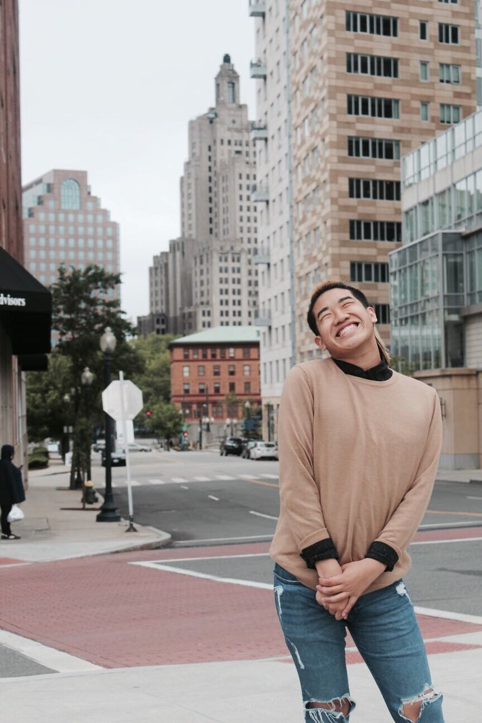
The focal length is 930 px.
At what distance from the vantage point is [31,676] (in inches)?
270

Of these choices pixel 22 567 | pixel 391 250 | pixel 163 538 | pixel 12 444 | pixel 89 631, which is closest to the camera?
pixel 89 631

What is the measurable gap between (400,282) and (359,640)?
48.7 metres

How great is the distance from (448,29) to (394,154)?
1096 cm

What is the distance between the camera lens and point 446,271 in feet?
151

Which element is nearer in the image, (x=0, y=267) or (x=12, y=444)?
(x=0, y=267)

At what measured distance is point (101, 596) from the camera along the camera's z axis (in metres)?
11.4

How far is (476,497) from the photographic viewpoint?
91.2ft

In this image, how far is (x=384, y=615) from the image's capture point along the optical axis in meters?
3.43

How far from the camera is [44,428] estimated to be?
231 feet

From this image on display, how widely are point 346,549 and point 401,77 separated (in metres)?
72.4

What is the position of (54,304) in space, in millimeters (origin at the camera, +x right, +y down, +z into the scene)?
(-7976, -2429, 39844)

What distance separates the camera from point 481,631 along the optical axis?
325 inches

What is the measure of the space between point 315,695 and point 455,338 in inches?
1728

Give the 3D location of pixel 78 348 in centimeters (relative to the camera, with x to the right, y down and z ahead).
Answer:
(-687, -54, 3947)

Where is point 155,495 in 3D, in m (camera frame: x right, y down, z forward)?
(-3.00, 4.72, 32.78)

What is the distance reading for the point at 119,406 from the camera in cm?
2077

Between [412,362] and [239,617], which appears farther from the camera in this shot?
[412,362]

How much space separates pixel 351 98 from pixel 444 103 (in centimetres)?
828

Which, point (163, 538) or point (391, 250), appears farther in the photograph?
point (391, 250)

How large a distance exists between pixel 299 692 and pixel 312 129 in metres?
71.5

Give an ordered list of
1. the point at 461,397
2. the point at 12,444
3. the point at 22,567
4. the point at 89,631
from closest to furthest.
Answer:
1. the point at 89,631
2. the point at 22,567
3. the point at 12,444
4. the point at 461,397

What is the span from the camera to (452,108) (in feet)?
241
